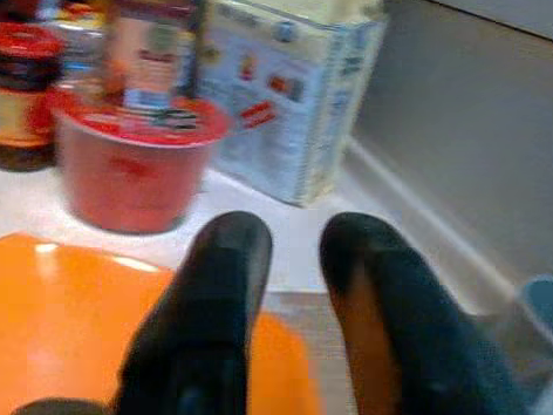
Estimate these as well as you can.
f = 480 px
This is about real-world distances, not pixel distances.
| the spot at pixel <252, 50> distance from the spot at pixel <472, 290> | 10.6 inches. |
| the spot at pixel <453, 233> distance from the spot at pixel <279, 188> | 6.4 inches. |
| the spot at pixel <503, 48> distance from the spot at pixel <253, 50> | 7.9 inches. |
